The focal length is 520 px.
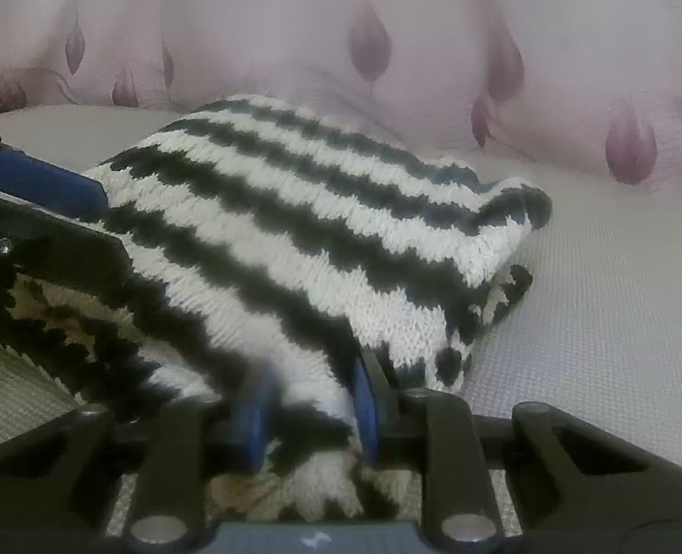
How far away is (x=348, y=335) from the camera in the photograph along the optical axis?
0.477 feet

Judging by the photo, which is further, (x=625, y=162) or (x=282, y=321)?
(x=625, y=162)

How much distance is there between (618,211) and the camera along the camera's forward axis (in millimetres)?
397

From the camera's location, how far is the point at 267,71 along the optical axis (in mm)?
593

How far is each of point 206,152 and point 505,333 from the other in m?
0.160

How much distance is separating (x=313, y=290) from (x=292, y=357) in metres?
0.029

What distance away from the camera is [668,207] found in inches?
16.38

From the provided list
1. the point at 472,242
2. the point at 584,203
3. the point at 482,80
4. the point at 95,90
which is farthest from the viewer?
the point at 95,90

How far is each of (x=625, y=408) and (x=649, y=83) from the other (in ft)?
1.196

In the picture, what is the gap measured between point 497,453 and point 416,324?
0.230 feet

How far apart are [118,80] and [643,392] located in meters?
0.773

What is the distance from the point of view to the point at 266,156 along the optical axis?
0.727 ft

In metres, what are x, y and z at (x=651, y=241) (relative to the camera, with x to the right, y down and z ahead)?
(0.232, -0.023, 0.344)

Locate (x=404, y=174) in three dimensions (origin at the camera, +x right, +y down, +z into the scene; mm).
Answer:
(27, -43, 218)

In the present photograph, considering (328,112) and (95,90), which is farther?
(95,90)

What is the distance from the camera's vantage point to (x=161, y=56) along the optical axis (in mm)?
634

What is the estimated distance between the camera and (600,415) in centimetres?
18.9

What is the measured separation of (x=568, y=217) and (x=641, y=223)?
0.223 ft

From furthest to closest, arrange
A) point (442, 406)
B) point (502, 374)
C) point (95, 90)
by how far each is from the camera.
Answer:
point (95, 90) → point (502, 374) → point (442, 406)

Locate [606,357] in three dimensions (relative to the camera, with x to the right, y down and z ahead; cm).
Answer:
(12.3, 3.9, 22.2)

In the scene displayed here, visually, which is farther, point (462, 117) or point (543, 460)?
point (462, 117)

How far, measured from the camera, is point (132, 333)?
5.95 inches

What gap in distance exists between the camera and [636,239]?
13.63 inches
